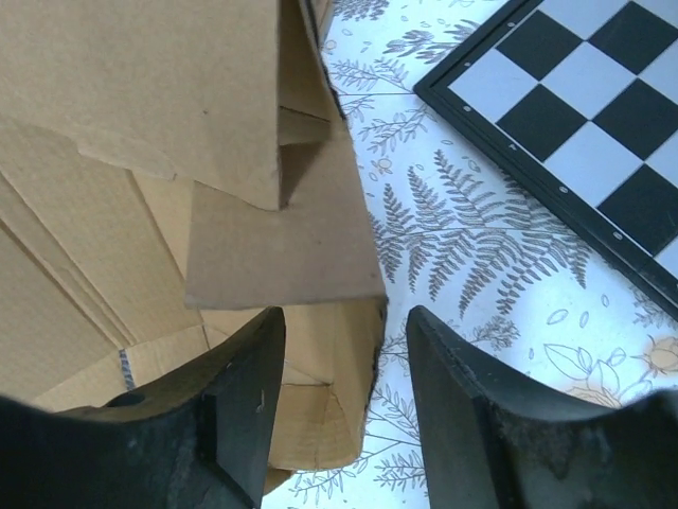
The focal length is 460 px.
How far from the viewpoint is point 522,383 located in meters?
0.083

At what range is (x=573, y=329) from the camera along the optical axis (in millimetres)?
241

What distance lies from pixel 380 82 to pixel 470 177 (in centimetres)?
8.9

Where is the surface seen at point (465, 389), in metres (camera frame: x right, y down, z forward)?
(0.022, 0.023, 0.079)

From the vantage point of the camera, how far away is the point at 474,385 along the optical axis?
0.267 feet

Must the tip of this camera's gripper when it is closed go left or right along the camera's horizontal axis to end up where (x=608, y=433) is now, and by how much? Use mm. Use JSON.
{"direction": "right", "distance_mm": 22}

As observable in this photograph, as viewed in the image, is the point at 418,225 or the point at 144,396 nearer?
the point at 144,396

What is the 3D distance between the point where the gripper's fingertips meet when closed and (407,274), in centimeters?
12.4

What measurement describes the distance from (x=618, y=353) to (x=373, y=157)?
6.94 inches

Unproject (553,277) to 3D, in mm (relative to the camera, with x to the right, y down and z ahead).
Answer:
(118, 13, 249)

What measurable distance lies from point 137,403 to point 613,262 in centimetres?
23.1

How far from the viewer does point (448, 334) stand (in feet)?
0.373

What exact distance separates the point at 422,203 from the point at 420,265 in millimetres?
39

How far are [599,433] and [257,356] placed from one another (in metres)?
0.079

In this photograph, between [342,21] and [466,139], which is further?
[342,21]

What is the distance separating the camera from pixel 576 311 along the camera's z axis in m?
0.242

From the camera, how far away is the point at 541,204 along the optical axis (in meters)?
0.243

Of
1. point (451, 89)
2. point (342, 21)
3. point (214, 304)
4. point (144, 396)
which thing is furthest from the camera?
point (342, 21)

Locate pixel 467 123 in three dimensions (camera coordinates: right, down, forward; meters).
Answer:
(0.073, -0.075, 0.260)

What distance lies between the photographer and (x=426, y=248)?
26.8cm

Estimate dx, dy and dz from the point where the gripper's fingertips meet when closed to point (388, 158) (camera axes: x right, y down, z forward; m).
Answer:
(0.029, -0.080, 0.138)

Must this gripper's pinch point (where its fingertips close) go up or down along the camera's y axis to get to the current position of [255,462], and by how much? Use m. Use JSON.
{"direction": "down", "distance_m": 0.027}

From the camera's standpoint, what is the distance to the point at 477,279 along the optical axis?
258 millimetres

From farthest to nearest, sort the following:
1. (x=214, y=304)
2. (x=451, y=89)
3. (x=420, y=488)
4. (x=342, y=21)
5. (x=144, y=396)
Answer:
(x=342, y=21)
(x=451, y=89)
(x=420, y=488)
(x=214, y=304)
(x=144, y=396)

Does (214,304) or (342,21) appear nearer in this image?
(214,304)

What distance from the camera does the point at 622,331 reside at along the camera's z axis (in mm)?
235

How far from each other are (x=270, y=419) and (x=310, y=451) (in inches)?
5.53
